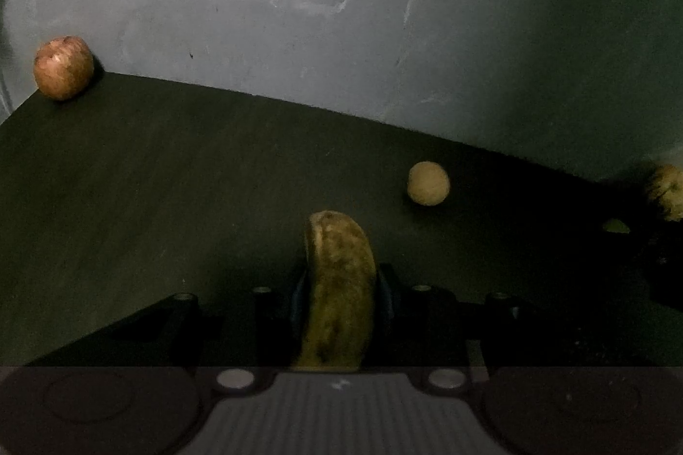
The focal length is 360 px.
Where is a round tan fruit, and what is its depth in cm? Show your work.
Location: (429, 184)
Edge pixels: (428, 161), (428, 206)
Size in the image = 206 - 161 = 45 px
True size ≈ 2.7 cm
Depth = focal length · true size / size in the image = 360 · 2.7 / 45 = 21.6 cm
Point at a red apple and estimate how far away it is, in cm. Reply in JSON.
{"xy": [63, 75], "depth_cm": 23.6}
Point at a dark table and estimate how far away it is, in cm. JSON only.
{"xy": [168, 190], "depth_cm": 21.3}
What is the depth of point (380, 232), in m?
0.210
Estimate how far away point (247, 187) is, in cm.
22.2
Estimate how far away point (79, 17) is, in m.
0.255
